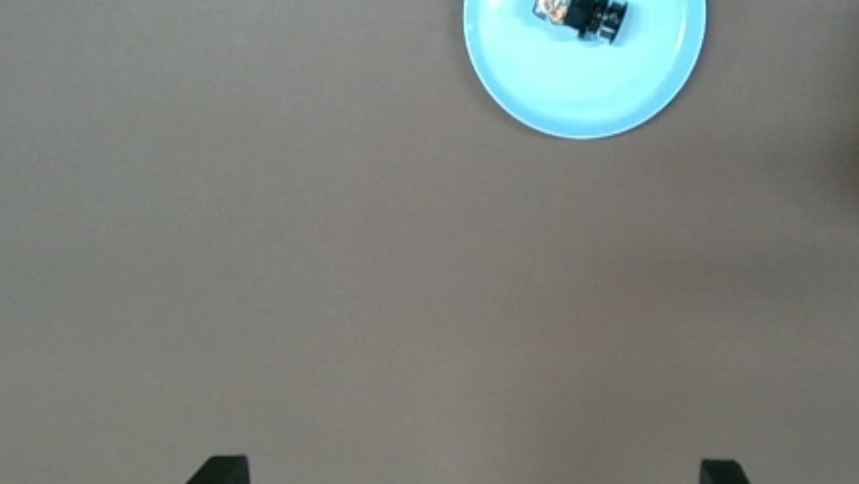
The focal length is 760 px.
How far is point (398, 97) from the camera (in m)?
0.620
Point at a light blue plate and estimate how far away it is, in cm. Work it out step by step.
Pixel: (571, 87)
Edges: (464, 14), (704, 14)
Apparent size = 704 - 464 = 240 px
Physical size ~ 18.4 cm
Distance = focal length * physical size / apparent size = 760 * 18.4 / 240 = 58.3 cm
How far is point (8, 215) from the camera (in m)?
0.652
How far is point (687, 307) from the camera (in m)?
0.651
